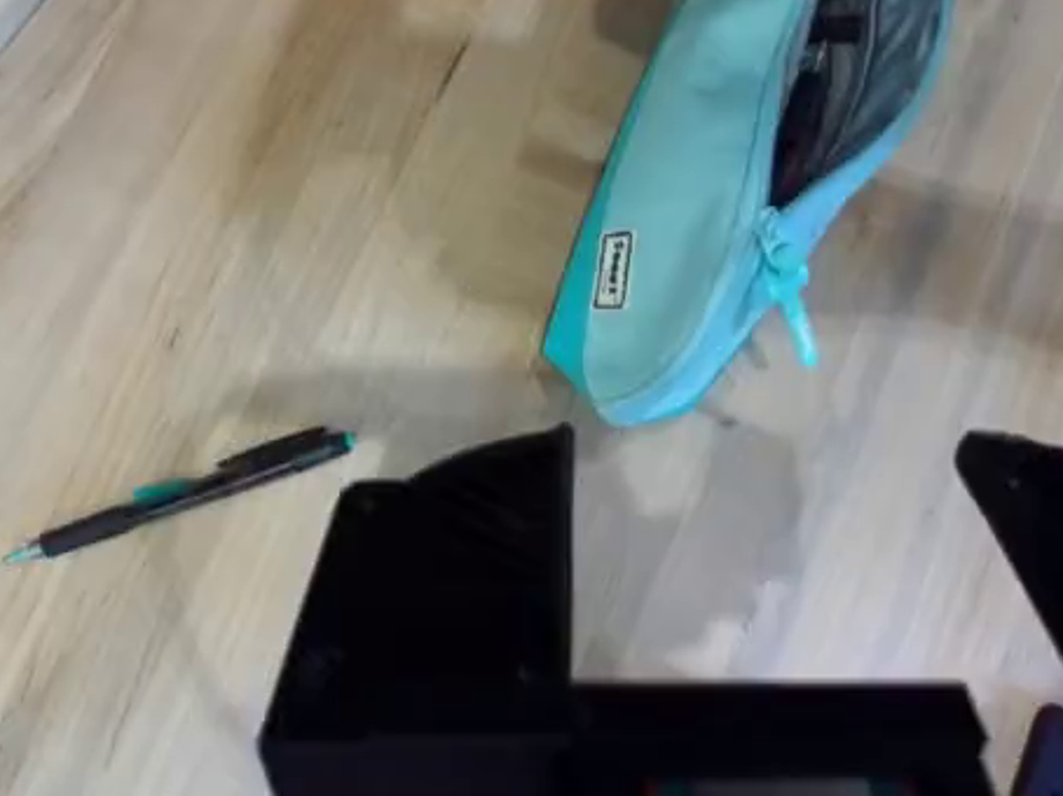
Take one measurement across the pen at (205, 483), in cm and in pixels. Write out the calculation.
Real span ≈ 14.7 cm
Edge pixels: (8, 553), (350, 433)
Apparent span = sqrt((350 - 8)^2 + (553 - 433)^2) = 362 px
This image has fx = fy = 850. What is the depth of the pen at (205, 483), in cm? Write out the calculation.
Distance = focal length * real span / apparent span = 850 * 14.7 / 362 = 34.5 cm
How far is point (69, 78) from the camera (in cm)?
37.4
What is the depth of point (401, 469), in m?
0.378
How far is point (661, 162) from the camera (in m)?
0.345
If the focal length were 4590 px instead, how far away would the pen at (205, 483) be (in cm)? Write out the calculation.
Distance = focal length * real span / apparent span = 4590 * 14.7 / 362 = 186.4 cm
